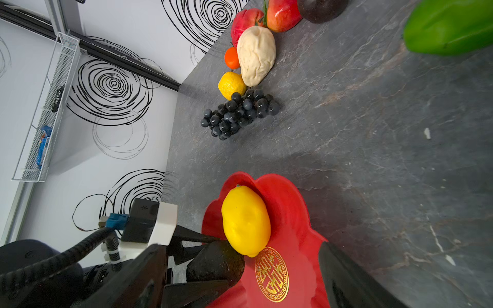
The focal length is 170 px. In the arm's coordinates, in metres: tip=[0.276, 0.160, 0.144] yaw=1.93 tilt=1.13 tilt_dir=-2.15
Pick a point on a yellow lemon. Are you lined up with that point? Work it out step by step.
Yellow lemon: pixel (245, 221)
Spot straight below the gripper: (346, 239)
Offset right in the picture ≈ -0.086 m
Offset up in the picture ≈ 0.014 m
Picture right, in the arm's axes = (cos(yaw), sin(yaw)) = (cos(1.93), sin(1.93)) = (-0.352, 0.936)
Picture up, in the arm's axes = (-sin(yaw), cos(yaw)) = (-0.936, -0.352)
Move = offset right × picture right + offset up × picture up = -0.086 × (-0.352, 0.936) + 0.014 × (-0.936, -0.352) = (0.017, -0.085) m
New position = tip + move = (0.276, 0.160) + (0.017, -0.085) = (0.293, 0.075) m
Distance to move = √(0.017² + (-0.085)²) = 0.087 m
Lined up (within 0.02 m)? 0.087 ≥ 0.02, so no
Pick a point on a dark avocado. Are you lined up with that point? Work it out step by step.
Dark avocado: pixel (215, 263)
Spot straight below the gripper: (346, 239)
Offset right in the picture ≈ -0.138 m
Offset up in the picture ≈ -0.032 m
Picture right, in the arm's axes = (cos(yaw), sin(yaw)) = (cos(1.93), sin(1.93)) = (-0.352, 0.936)
Picture up, in the arm's axes = (-sin(yaw), cos(yaw)) = (-0.936, -0.352)
Move = offset right × picture right + offset up × picture up = -0.138 × (-0.352, 0.936) + (-0.032) × (-0.936, -0.352) = (0.079, -0.118) m
New position = tip + move = (0.276, 0.160) + (0.079, -0.118) = (0.355, 0.042) m
Distance to move = √(0.079² + (-0.118)²) = 0.142 m
Lined up (within 0.02 m)? 0.142 ≥ 0.02, so no
